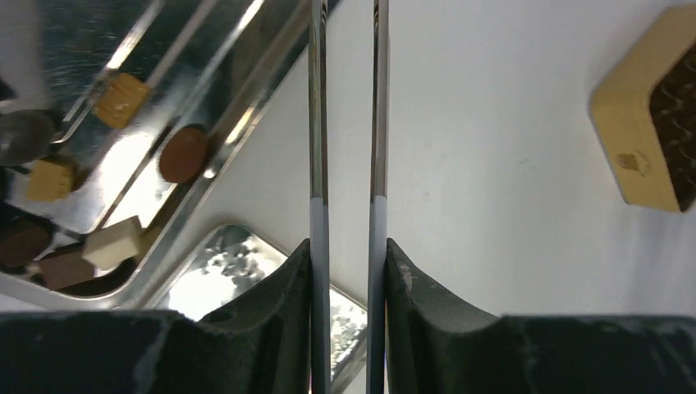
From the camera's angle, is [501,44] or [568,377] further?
[501,44]

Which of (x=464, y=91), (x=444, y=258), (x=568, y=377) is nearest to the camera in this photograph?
(x=568, y=377)

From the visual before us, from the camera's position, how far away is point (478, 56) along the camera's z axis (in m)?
0.320

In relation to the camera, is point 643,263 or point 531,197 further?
point 643,263

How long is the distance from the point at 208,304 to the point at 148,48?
178 mm

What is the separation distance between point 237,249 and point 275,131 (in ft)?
0.300

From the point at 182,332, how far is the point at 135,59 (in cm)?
23.8

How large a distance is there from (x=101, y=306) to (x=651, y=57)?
0.540 m

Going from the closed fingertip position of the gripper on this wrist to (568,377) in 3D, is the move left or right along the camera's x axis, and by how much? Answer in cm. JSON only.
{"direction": "right", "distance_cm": 2.1}

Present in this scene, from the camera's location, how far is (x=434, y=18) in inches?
11.60

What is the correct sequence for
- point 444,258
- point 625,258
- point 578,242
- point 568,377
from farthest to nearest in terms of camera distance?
point 625,258 → point 578,242 → point 444,258 → point 568,377

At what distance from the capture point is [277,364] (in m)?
0.061

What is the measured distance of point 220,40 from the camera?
23.3cm

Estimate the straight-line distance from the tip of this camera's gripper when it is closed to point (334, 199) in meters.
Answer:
0.143

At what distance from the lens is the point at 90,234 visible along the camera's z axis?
0.225 metres

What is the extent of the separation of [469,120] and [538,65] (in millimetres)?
100

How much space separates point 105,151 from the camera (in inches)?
8.66

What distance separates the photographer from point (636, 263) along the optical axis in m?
0.497

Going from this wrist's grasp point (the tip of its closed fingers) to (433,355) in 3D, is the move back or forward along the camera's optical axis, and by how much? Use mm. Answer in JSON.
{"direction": "back", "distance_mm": 99}

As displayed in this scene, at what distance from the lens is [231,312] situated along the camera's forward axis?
75mm

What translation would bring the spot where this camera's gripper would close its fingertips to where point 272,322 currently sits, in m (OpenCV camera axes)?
(-0.013, 0.005, -0.083)

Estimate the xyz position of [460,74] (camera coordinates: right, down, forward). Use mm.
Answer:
(96, -111, 316)

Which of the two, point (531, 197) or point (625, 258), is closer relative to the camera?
point (531, 197)

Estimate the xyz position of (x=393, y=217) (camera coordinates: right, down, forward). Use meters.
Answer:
(0.035, 0.017, 0.317)

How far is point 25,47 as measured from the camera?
196mm

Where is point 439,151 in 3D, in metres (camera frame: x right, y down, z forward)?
(0.078, -0.043, 0.323)

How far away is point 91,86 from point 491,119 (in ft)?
1.040
